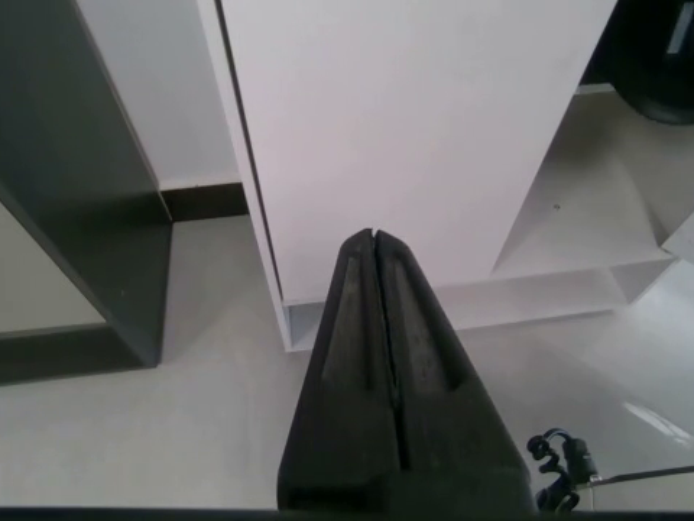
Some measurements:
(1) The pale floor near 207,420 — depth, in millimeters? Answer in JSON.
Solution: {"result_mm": 499}
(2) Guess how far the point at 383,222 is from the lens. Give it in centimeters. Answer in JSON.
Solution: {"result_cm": 36.6}
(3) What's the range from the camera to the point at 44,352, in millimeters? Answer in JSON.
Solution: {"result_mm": 501}
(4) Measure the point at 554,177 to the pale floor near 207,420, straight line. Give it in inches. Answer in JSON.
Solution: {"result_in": 18.5}
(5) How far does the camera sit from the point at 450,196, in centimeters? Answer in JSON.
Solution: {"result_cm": 35.2}
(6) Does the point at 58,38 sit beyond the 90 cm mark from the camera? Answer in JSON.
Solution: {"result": false}
